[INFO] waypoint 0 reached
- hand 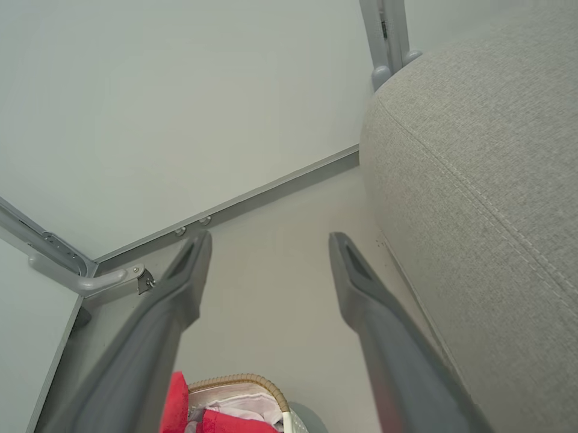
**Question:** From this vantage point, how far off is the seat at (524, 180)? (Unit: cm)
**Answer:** 22.1

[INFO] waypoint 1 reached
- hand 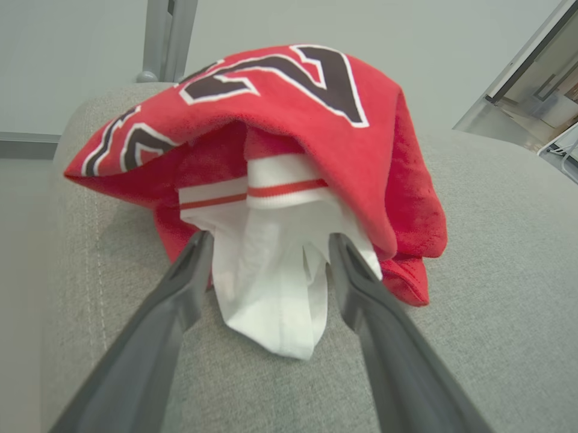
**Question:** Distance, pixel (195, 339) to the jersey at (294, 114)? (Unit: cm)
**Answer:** 12.2

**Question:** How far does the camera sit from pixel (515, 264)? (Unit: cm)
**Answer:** 31.5

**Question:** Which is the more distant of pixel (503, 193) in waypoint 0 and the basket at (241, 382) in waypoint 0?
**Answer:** basket at (241, 382) in waypoint 0

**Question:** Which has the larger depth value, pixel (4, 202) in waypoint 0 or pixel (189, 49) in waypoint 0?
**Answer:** pixel (4, 202) in waypoint 0

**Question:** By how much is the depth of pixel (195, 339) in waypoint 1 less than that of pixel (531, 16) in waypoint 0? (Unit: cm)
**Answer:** 17.1

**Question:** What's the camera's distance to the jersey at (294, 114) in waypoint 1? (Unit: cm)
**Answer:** 10.4

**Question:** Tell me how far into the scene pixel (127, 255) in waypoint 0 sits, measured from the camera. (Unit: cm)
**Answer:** 95.3

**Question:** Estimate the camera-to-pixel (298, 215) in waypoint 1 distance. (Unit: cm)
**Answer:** 12.1

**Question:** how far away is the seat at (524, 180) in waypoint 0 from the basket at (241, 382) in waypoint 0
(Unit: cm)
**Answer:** 38.0

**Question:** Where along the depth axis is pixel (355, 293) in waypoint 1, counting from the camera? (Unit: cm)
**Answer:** 8.4

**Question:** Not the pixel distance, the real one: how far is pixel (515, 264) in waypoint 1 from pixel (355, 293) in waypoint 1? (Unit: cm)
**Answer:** 31.2

